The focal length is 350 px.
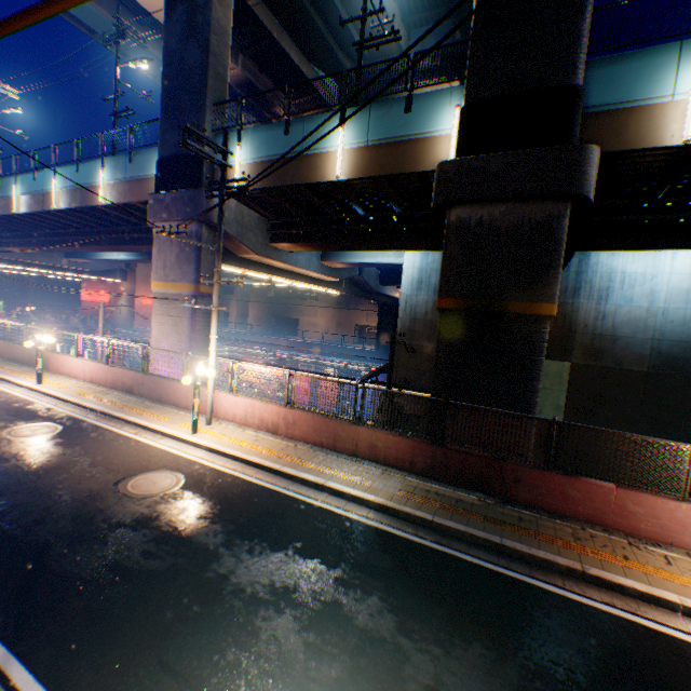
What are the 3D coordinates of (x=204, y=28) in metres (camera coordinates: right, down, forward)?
(-6.06, -13.63, 14.86)

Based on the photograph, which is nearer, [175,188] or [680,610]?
[680,610]

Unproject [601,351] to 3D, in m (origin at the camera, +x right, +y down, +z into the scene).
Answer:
(12.50, 0.29, 16.84)

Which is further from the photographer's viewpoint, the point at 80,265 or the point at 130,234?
the point at 80,265

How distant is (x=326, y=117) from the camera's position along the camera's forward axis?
517 inches

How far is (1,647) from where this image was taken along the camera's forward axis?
14.0 feet

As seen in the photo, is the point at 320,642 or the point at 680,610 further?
the point at 680,610

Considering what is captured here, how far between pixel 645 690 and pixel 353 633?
3791mm

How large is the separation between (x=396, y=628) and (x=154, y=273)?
673 inches

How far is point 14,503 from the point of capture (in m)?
7.14

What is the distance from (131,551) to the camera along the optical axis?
6.09 metres

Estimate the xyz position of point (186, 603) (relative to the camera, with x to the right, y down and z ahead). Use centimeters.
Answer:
(-237, 383, 514)

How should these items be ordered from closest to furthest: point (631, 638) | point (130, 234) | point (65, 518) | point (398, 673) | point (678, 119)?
point (398, 673), point (631, 638), point (65, 518), point (678, 119), point (130, 234)

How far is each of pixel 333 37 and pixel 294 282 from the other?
690 inches

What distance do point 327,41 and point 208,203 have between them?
59.3ft

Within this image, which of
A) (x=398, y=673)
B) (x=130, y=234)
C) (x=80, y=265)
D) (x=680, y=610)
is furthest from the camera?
(x=80, y=265)

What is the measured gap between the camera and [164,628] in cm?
470

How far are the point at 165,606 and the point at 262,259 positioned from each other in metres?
16.6

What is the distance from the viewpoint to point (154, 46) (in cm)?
2673

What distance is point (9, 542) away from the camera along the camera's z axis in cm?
604

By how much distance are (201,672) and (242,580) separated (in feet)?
4.85

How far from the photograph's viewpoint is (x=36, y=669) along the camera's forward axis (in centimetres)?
405

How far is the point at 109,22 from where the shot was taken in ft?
78.4
